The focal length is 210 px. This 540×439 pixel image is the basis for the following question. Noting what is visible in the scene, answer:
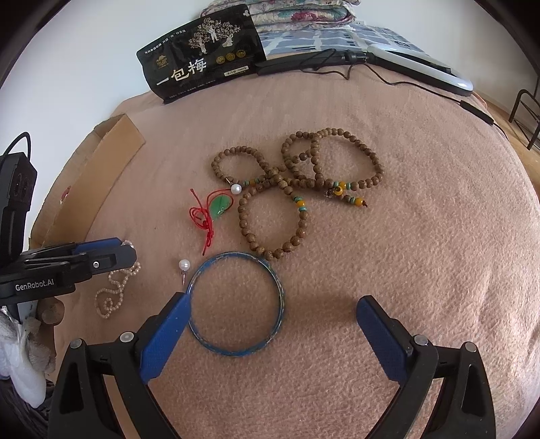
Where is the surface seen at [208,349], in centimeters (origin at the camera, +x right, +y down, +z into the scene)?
(-4.1, 7.4, 11.6)

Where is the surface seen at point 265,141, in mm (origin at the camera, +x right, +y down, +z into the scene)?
(-6, -92, 190)

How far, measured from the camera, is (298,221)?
5.57 inches

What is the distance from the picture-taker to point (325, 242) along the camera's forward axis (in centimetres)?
13.2

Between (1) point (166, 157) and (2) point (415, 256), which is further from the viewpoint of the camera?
(1) point (166, 157)

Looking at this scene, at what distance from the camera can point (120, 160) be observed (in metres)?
0.229

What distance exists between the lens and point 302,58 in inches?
10.04

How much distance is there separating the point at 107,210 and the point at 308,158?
25.4 cm

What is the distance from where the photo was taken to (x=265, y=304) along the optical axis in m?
0.123

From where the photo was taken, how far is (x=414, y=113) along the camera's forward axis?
17.6cm

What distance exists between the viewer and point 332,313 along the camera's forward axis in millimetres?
112

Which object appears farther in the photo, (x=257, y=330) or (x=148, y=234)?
(x=148, y=234)

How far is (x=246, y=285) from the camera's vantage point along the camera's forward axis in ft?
0.428

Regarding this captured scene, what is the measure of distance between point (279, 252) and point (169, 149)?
0.209 metres

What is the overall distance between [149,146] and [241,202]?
0.216 meters

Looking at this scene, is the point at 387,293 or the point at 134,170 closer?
the point at 387,293

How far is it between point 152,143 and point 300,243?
271 millimetres

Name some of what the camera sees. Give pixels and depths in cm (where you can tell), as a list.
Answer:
- black snack bag (202,64): 27.4 cm
- blue bangle (236,304)
- loose pearl earring (184,265): 14.1 cm
